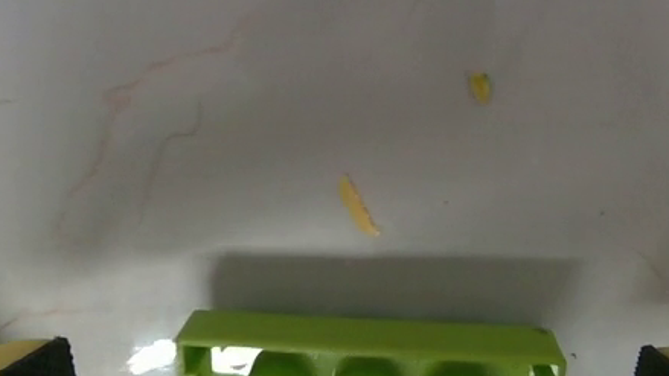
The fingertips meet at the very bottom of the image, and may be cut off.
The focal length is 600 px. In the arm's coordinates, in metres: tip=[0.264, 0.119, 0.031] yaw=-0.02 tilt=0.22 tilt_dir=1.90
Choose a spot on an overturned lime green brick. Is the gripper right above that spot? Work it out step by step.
Overturned lime green brick: at (369, 338)
Going straight down, the gripper lands at: (357, 346)
Gap right in the image ≈ 0.002 m
Gap up in the image ≈ 0.001 m
Image right, in the arm's axes = (cos(yaw), sin(yaw)) = (cos(-0.02), sin(-0.02)) = (1.000, -0.020)
Image up, in the arm's axes = (-sin(yaw), cos(yaw)) = (0.020, 1.000)
Move = gap right × image right + gap up × image up = 0.002 × (1.000, -0.020) + 0.001 × (0.020, 1.000) = (0.002, 0.001) m
Target = tip + move = (0.264, 0.119) + (0.002, 0.001) = (0.266, 0.120) m
Distance to move = √(0.002² + 0.001²) = 0.002 m
Lined up (within 0.02 m)? 0.002 < 0.02, so yes
